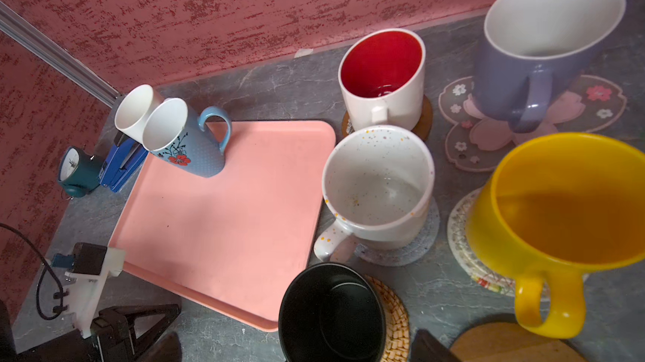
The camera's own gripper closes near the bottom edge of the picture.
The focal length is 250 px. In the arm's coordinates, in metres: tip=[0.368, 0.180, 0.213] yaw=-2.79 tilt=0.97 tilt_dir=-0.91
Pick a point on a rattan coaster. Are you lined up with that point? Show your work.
Rattan coaster: pixel (395, 357)
Where the gripper would land if it went straight down: (366, 336)
Gap right in the picture ≈ 0.024 m
Gap up in the picture ≈ -0.017 m
Picture right, in the arm's axes = (cos(yaw), sin(yaw)) = (cos(-2.79), sin(-2.79)) = (-0.939, -0.344)
Picture up, in the arm's axes = (-sin(yaw), cos(yaw)) = (0.344, -0.939)
Move = gap right × picture right + gap up × picture up = 0.024 × (-0.939, -0.344) + (-0.017) × (0.344, -0.939) = (-0.028, 0.008) m
Target = tip + move = (0.368, 0.180) + (-0.028, 0.008) = (0.340, 0.188) m
Distance to move = √((-0.028)² + 0.008²) = 0.029 m
Lined up (within 0.02 m)? 0.029 ≥ 0.02, so no
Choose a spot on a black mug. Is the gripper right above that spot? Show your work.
Black mug: pixel (332, 318)
Where the gripper would land if it went straight down: (366, 336)
Gap right in the picture ≈ -0.033 m
Gap up in the picture ≈ 0.015 m
Picture right, in the arm's axes = (cos(yaw), sin(yaw)) = (cos(-2.79), sin(-2.79)) = (-0.939, -0.344)
Picture up, in the arm's axes = (-sin(yaw), cos(yaw)) = (0.344, -0.939)
Move = gap right × picture right + gap up × picture up = -0.033 × (-0.939, -0.344) + 0.015 × (0.344, -0.939) = (0.036, -0.003) m
Target = tip + move = (0.368, 0.180) + (0.036, -0.003) = (0.404, 0.177) m
Distance to move = √(0.036² + (-0.003)²) = 0.036 m
Lined up (within 0.02 m)? 0.036 ≥ 0.02, so no
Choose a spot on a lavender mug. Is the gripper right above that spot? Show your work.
Lavender mug: pixel (547, 26)
Where the gripper would land if it went straight down: (366, 336)
Gap right in the picture ≈ 0.208 m
Gap up in the picture ≈ 0.247 m
Picture right, in the arm's axes = (cos(yaw), sin(yaw)) = (cos(-2.79), sin(-2.79)) = (-0.939, -0.344)
Picture up, in the arm's axes = (-sin(yaw), cos(yaw)) = (0.344, -0.939)
Move = gap right × picture right + gap up × picture up = 0.208 × (-0.939, -0.344) + 0.247 × (0.344, -0.939) = (-0.110, -0.303) m
Target = tip + move = (0.368, 0.180) + (-0.110, -0.303) = (0.258, -0.123) m
Distance to move = √((-0.110)² + (-0.303)²) = 0.322 m
Lined up (within 0.02 m)? 0.322 ≥ 0.02, so no
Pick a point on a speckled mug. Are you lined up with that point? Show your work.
Speckled mug: pixel (377, 178)
Where the gripper would land if it went straight down: (366, 336)
Gap right in the picture ≈ 0.035 m
Gap up in the picture ≈ 0.152 m
Picture right, in the arm's axes = (cos(yaw), sin(yaw)) = (cos(-2.79), sin(-2.79)) = (-0.939, -0.344)
Picture up, in the arm's axes = (-sin(yaw), cos(yaw)) = (0.344, -0.939)
Move = gap right × picture right + gap up × picture up = 0.035 × (-0.939, -0.344) + 0.152 × (0.344, -0.939) = (0.019, -0.155) m
Target = tip + move = (0.368, 0.180) + (0.019, -0.155) = (0.387, 0.025) m
Distance to move = √(0.019² + (-0.155)²) = 0.156 m
Lined up (within 0.02 m)? 0.156 ≥ 0.02, so no
